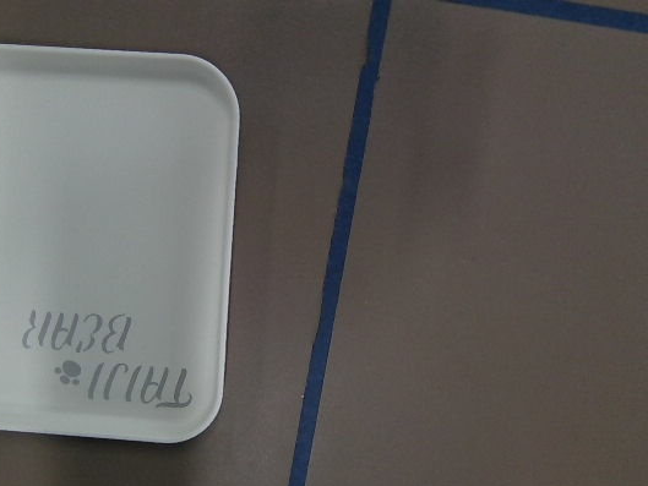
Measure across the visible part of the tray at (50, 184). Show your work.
Actual size ≈ 22.4 cm
Edges: (32, 431), (53, 48)
Size in the image = √((53 − 32)² + (431 − 48)²) = 384 px
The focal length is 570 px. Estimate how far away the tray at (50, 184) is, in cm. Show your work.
Distance = focal length × actual size / size in the image = 570 × 22.4 / 384 = 33.2 cm
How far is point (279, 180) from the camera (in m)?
0.326
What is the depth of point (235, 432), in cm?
34.6
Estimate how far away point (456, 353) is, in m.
0.337
